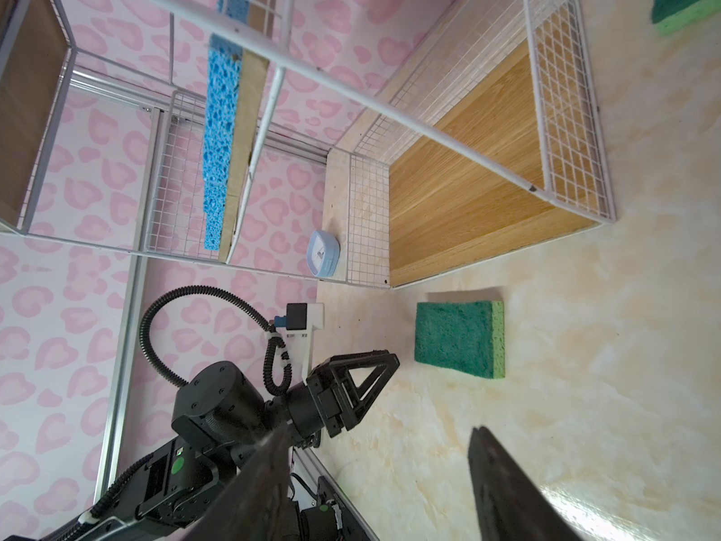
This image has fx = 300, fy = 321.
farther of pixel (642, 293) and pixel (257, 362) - Pixel (257, 362).
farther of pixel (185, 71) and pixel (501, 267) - Pixel (185, 71).
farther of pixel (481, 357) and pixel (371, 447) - Pixel (371, 447).
